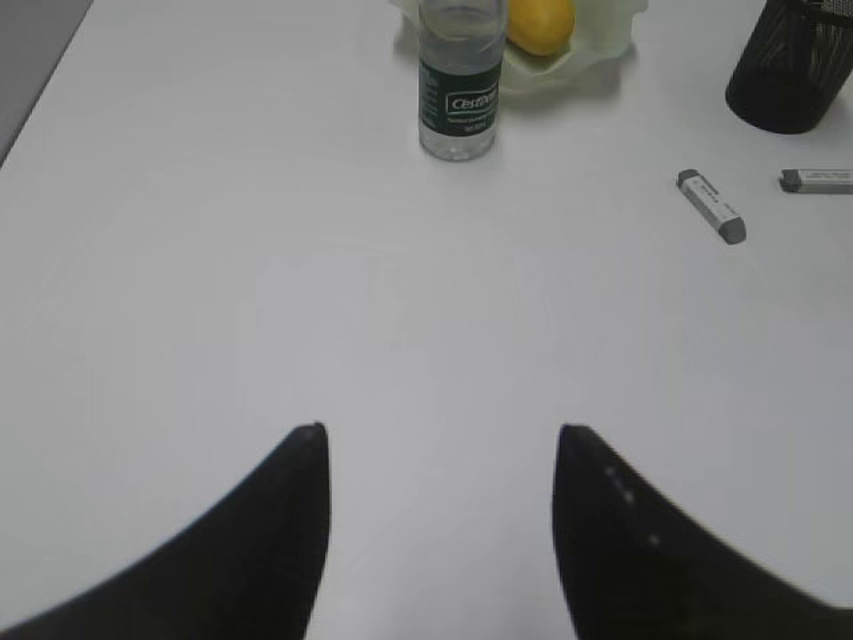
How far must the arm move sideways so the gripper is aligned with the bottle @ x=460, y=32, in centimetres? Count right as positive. +1.7
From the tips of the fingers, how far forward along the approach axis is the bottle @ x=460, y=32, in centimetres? 35.1
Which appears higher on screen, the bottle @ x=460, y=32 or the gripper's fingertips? the bottle @ x=460, y=32
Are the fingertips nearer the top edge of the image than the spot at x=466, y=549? yes
